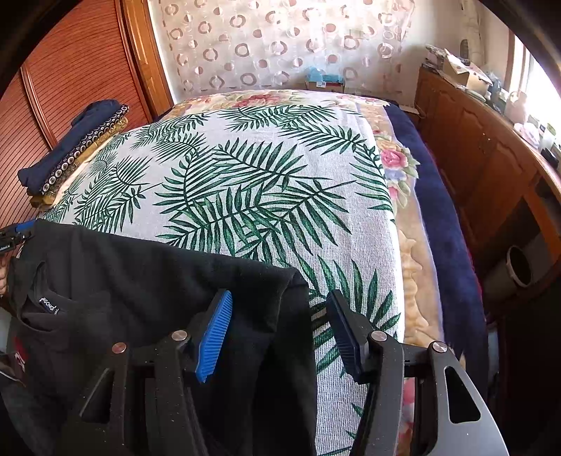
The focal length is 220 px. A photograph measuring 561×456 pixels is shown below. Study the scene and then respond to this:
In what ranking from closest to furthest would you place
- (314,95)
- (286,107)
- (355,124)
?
(355,124) < (286,107) < (314,95)

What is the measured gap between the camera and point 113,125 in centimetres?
34.2

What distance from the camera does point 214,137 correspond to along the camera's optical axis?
28.0 centimetres

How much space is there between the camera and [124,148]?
12.83 inches

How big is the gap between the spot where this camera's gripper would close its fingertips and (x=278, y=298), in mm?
3

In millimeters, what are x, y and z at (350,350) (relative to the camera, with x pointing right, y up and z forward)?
(28, -45, 75)

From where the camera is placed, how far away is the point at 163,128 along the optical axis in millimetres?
343

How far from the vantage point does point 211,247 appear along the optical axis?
17.3 centimetres

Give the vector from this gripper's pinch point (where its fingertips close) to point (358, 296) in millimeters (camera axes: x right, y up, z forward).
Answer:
(53, -4, 11)

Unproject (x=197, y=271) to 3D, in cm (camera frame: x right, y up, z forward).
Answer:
(-5.8, -2.3, 14.2)

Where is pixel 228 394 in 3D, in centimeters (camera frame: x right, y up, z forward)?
(-3.0, -9.0, 9.8)

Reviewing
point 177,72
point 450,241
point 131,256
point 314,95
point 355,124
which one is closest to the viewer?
point 131,256

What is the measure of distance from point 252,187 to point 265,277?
0.106 meters

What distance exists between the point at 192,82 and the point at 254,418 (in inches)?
96.93

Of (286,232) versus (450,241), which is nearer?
(286,232)

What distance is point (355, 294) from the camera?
14.1cm

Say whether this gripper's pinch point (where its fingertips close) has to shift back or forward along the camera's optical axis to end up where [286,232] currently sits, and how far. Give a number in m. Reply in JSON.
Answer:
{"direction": "forward", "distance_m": 0.046}

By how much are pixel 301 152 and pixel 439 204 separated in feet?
1.657

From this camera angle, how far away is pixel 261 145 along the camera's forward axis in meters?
0.251

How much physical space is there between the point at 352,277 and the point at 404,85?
2.118 m

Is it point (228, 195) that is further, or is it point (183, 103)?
point (183, 103)

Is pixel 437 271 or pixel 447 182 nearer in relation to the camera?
pixel 437 271

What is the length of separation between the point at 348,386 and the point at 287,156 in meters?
0.226

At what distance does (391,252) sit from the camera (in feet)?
0.511

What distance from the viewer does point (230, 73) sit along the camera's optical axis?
1.565 metres

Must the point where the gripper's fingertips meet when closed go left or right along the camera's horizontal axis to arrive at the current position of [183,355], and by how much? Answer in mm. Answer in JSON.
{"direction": "left", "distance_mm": 37}

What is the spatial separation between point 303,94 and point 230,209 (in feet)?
4.058
